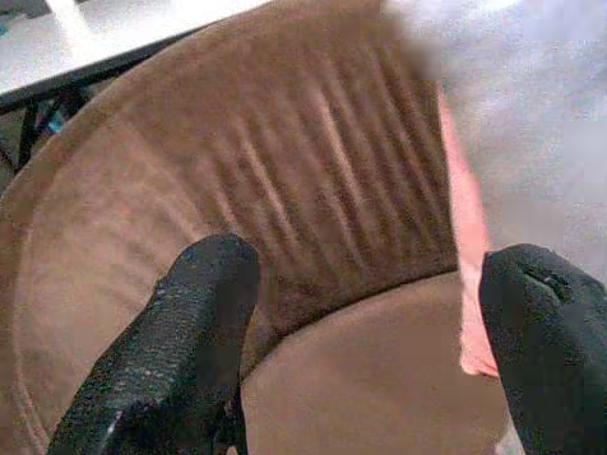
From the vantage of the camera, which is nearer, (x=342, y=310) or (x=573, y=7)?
(x=573, y=7)

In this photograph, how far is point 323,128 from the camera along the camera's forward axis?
0.629 metres

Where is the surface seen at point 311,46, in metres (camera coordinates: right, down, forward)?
(0.011, -0.218, 0.628)

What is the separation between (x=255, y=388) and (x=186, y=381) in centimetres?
61.6

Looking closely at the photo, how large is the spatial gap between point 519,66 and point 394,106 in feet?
1.148

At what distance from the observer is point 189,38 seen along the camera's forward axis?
26.34 inches

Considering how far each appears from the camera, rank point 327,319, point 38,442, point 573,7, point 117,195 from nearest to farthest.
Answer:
1. point 573,7
2. point 38,442
3. point 117,195
4. point 327,319

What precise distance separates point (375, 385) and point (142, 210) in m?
0.323

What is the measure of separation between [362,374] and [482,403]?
0.139 m

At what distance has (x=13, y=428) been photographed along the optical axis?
461mm

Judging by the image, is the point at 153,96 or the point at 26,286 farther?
the point at 153,96

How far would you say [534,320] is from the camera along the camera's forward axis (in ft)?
0.253

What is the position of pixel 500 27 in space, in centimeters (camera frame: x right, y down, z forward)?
(10.9, -11.1, 28.3)

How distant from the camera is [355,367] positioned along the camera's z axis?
0.616 meters

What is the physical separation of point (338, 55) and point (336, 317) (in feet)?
1.106

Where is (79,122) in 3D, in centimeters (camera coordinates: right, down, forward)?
(-25.9, -12.2, 61.8)

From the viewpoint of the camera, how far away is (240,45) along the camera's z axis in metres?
0.636

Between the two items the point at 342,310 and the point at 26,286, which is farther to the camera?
the point at 342,310

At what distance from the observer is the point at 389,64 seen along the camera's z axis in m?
0.623

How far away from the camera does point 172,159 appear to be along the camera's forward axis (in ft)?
1.981

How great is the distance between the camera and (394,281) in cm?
69.8

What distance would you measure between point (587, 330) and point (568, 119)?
24.7 centimetres

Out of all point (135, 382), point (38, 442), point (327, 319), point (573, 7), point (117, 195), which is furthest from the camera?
point (327, 319)
